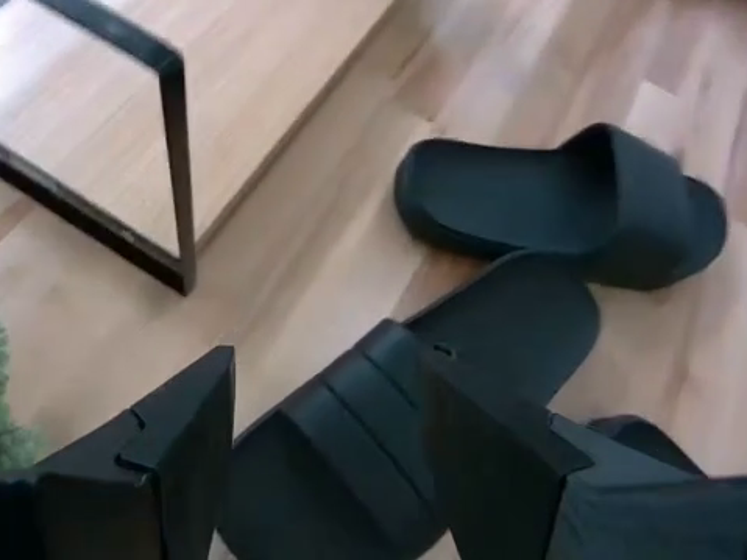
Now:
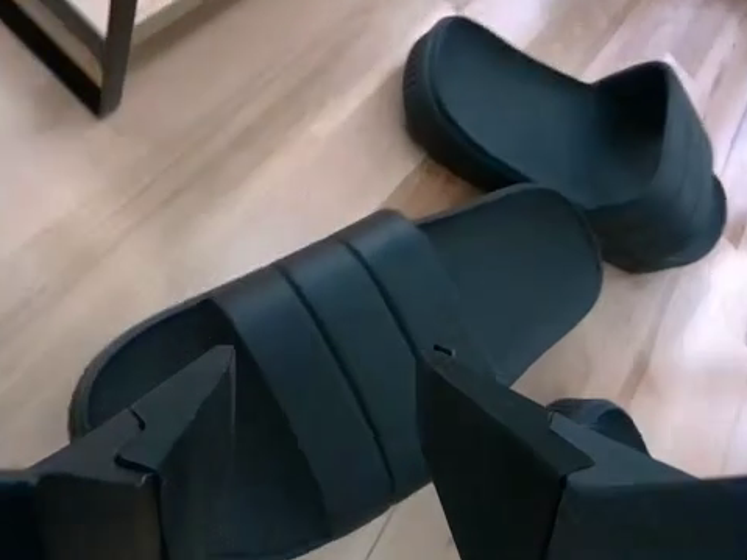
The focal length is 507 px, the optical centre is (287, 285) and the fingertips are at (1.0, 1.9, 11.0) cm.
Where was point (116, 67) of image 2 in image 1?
[189, 262]
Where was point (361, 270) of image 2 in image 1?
[375, 371]
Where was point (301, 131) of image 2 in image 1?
[329, 258]
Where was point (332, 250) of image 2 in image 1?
[354, 359]
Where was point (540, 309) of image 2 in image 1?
[546, 353]
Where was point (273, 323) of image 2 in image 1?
[325, 420]
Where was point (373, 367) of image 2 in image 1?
[401, 437]
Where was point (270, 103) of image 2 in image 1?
[300, 246]
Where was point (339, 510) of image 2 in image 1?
[403, 544]
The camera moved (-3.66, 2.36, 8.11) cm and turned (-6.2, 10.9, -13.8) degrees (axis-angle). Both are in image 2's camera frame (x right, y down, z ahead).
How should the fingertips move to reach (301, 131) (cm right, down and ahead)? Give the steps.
Match in image 1: (329, 258)
Lens distortion: small
Corrected for the turn = (329, 258) rotated by (6.2, -10.9, 13.8) degrees = (245, 202)
Disparity in y = 202 − 131 = 71 px
Pixels from centre = 202 − 285 = -83 px
Depth = (focal length × move down − pixels from centre × move ahead) ÷ disparity = (507 × 2.36 − (-83) × 8.11) ÷ 71 = (1196.52 − (-673.13)) ÷ 71 = 1869.65 ÷ 71 = 26.3 cm
Right of the camera = (x − centre x) × depth ÷ focal length = (301 − 287) × 26.3 ÷ 507 = 0.7 cm
Down from the camera = (y − centre y) × depth ÷ focal length = (131 − 285) × 26.3 ÷ 507 = -8.0 cm
From the fingertips = (right, down, depth) − fingertips = (0.7, -8.0, 26.3) − (1.0, 1.9, 11.0) = (-0.3, -9.9, 15.3) cm
Would the fingertips close on that exact spot? no
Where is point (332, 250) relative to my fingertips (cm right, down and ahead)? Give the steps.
Match in image 1: (354, 359)
Lens distortion: small
Corrected for the turn = (354, 359) rotated by (6.2, -10.9, 13.8) degrees = (245, 306)
Disparity in x = 245 − 332 = -87 px
Pixels from centre = 245 − 287 = -42 px
Depth = (focal length × move right − pixels from centre × move ahead) ÷ disparity = (507 × (-3.66) − (-42) × 8.11) ÷ (-87) = (-1855.62 − (-340.62)) ÷ (-87) = -1515 ÷ (-87) = 17.4 cm
Right of the camera = (x − centre x) × depth ÷ focal length = (332 − 287) × 17.4 ÷ 507 = 1.5 cm
Down from the camera = (y − centre y) × depth ÷ focal length = (250 − 285) × 17.4 ÷ 507 = -1.2 cm
From the fingertips = (right, down, depth) − fingertips = (1.5, -1.2, 17.4) − (1.0, 1.9, 11.0) = (0.5, -3.1, 6.4) cm
Would the fingertips close on that exact spot? no
